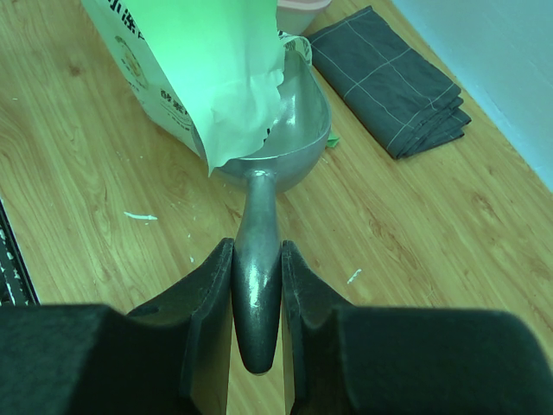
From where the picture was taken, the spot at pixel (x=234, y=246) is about 133 millimetres away.
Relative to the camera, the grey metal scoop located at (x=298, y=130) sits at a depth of 217 millimetres.
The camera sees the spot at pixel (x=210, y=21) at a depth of 141 millimetres.
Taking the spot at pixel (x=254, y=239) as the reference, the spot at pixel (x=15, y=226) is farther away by 190 millimetres.
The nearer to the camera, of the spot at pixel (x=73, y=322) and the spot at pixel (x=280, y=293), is the spot at pixel (x=73, y=322).
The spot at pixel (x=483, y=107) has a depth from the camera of 602 millimetres.
